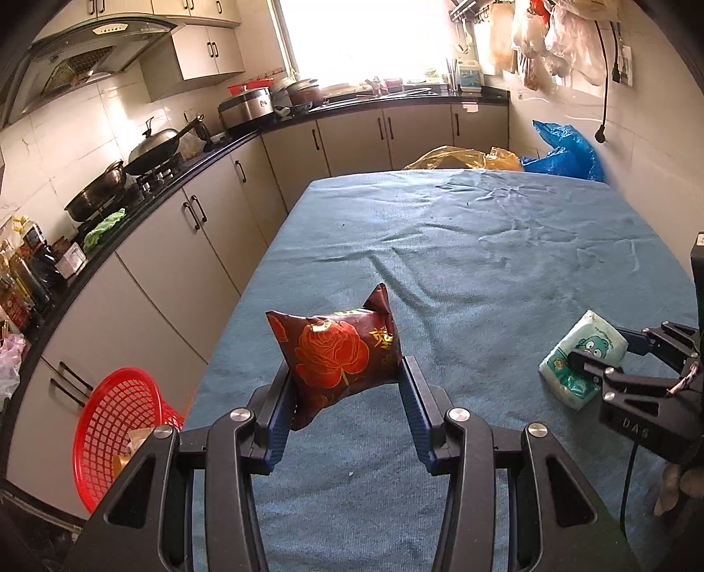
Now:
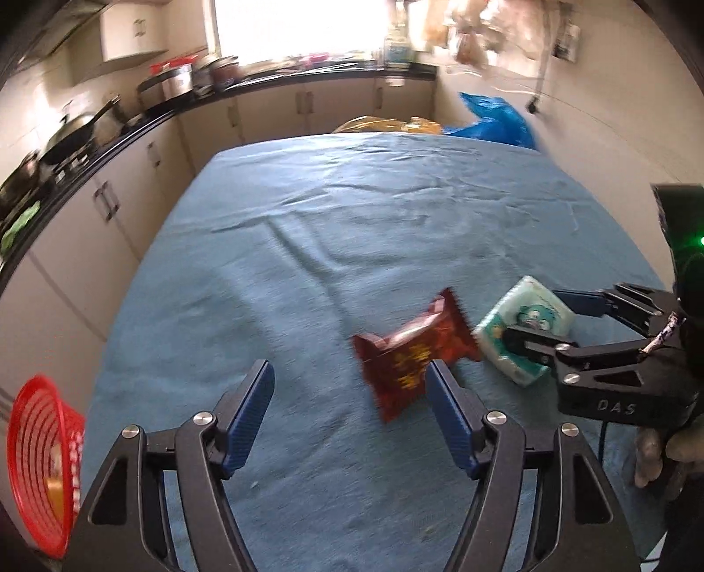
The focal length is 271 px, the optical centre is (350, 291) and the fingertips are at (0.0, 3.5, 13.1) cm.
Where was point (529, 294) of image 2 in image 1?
[588, 327]
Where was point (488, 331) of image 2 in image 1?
[550, 365]
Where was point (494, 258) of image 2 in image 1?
[562, 299]
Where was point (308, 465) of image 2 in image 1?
[397, 461]
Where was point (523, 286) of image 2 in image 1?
[584, 320]
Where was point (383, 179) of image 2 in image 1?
[469, 220]
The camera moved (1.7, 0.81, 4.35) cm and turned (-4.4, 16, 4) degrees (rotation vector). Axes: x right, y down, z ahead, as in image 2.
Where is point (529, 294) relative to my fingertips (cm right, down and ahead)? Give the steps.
Match in image 1: (588, 327)
Lens distortion: too large to triangulate
Depth ~ 16.6 cm
Right of the camera ~ 13.1 cm
Down from the camera ~ 0.2 cm
Offset = (right, down, depth) - fingertips = (13.1, 0.2, 16.6) - (0.0, 3.5, 13.1) = (13.1, -3.3, 3.5) cm
Would closing now pinch that exact spot? no
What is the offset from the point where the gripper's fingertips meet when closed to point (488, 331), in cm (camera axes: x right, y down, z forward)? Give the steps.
Match in image 1: (550, 365)
Lens distortion: too large to triangulate
Depth ~ 16.2 cm
Right of the camera ~ 9.2 cm
Down from the camera ~ 2.7 cm
Offset = (right, down, depth) - fingertips = (9.2, 2.7, 16.2) - (0.0, 3.5, 13.1) = (9.2, -0.8, 3.1) cm
Would closing now pinch that exact spot? no
